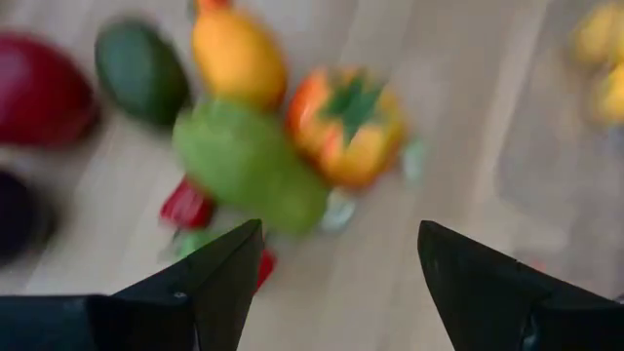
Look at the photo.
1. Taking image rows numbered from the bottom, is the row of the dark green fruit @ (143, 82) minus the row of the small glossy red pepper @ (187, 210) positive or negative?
positive
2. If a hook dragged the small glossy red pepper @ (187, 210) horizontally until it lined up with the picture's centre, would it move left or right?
right
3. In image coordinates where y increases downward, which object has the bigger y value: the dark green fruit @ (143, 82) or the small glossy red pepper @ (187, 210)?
the small glossy red pepper
